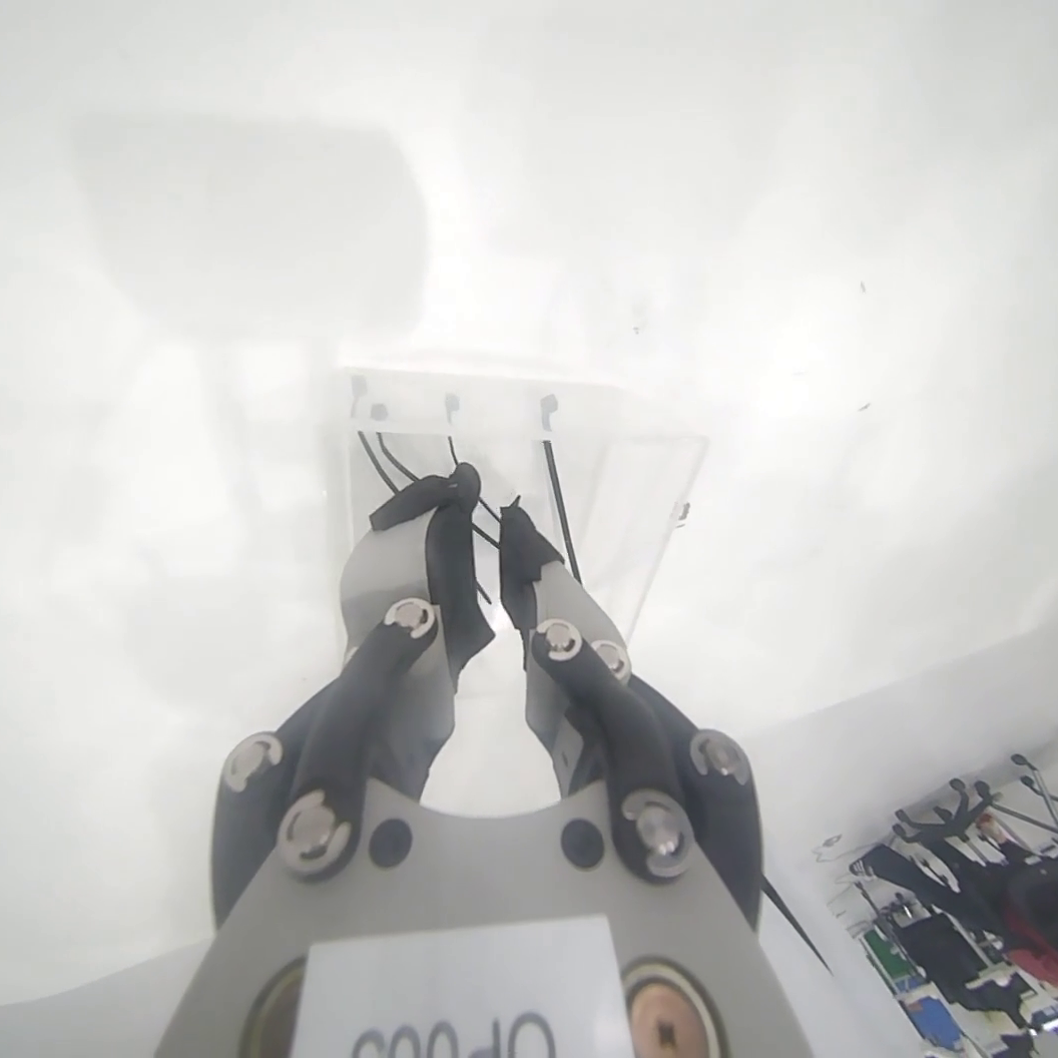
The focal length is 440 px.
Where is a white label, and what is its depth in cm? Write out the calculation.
Position in the image: (531, 990)
Edge pixels: (303, 987), (621, 987)
Size in the image = 621 - 303 = 318 px
True size ~ 3.3 cm
Depth = focal length * true size / size in the image = 440 * 3.3 / 318 = 4.6 cm
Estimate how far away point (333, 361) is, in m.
0.12
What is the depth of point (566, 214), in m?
0.12
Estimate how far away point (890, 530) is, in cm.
21.6
